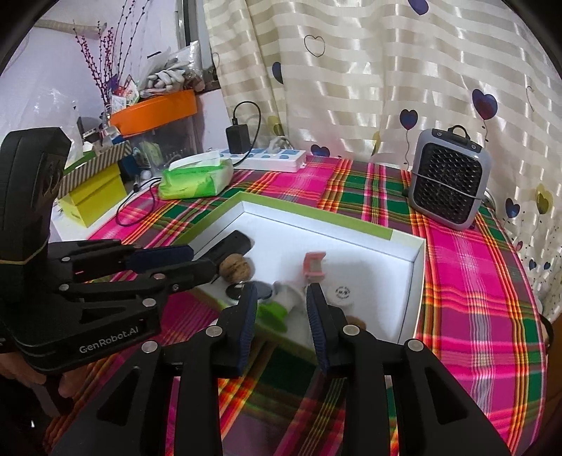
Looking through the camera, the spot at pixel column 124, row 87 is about 365 mm away.
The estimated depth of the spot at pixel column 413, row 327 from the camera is 124 mm.
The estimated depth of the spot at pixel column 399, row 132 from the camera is 357 mm.
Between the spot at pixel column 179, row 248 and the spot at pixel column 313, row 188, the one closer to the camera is the spot at pixel column 179, row 248.
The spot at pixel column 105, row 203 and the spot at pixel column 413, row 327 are 590 mm apart.
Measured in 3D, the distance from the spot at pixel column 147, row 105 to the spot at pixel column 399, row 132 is 567 mm.
